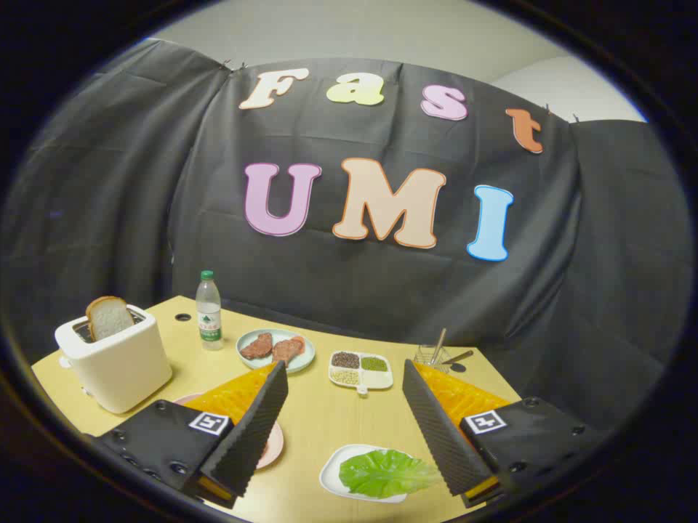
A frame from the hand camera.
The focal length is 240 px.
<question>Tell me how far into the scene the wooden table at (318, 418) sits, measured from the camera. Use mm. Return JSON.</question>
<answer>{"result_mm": 355}</answer>
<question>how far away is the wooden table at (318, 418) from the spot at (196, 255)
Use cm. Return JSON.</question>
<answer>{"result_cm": 85.0}</answer>
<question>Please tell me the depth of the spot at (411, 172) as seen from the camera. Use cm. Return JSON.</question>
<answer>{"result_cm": 78.4}</answer>
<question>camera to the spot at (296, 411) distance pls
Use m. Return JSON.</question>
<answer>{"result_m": 0.364}</answer>
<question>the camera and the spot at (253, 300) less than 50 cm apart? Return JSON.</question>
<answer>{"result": false}</answer>
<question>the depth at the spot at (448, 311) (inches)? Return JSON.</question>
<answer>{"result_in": 32.6}</answer>
